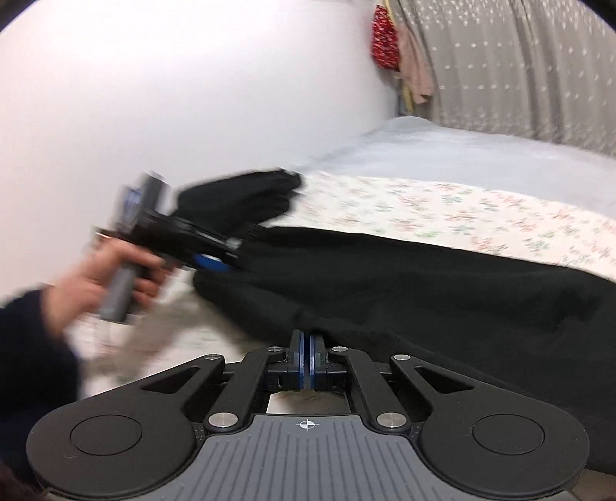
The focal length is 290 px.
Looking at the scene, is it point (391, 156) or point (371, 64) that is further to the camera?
point (371, 64)

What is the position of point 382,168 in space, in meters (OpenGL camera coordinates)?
(0.180, 0.241, -0.682)

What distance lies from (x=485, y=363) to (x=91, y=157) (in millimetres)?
1369

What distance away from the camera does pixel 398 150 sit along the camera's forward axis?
0.83 meters

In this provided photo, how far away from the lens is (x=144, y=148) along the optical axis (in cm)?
106.3

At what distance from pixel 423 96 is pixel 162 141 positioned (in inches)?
76.70

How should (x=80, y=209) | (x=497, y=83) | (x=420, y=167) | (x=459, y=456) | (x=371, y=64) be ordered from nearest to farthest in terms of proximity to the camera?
(x=459, y=456), (x=420, y=167), (x=80, y=209), (x=497, y=83), (x=371, y=64)

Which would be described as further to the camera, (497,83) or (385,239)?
(497,83)

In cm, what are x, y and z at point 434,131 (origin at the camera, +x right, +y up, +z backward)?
(54.4, 58.6, -108.4)

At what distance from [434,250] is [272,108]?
146.5 centimetres

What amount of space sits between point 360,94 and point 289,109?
0.69 m

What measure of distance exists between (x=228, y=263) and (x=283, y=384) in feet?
0.97

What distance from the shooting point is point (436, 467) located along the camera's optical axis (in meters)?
0.04

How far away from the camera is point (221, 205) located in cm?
52.7

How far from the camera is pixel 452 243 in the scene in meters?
0.35

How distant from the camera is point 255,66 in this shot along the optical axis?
4.197ft

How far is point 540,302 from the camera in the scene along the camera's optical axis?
0.687 feet

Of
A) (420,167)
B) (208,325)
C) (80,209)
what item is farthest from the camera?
(80,209)

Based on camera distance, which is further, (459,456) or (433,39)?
(433,39)

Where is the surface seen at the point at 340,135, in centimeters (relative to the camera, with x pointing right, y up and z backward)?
(21.3, 89.8, -184.9)

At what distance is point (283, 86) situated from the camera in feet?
4.73

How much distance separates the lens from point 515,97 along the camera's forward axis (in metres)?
1.41

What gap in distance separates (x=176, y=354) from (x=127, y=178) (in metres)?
1.12
